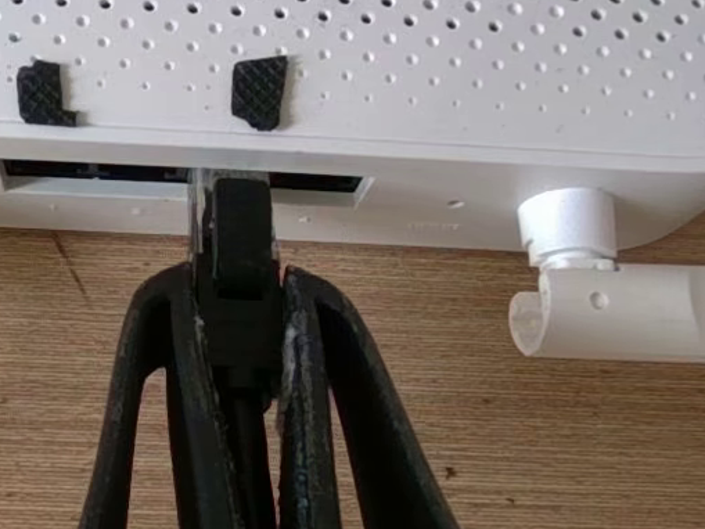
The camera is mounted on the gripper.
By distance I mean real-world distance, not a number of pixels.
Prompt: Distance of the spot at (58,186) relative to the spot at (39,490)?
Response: Roughly 4.8 cm in a straight line.

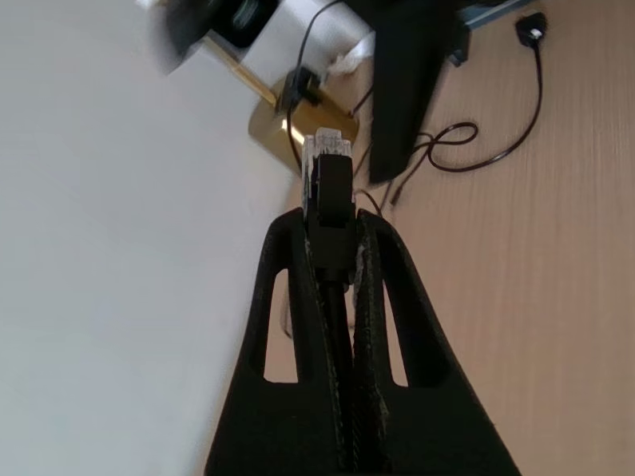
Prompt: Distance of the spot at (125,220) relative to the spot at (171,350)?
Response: Roughly 15.7 cm in a straight line.

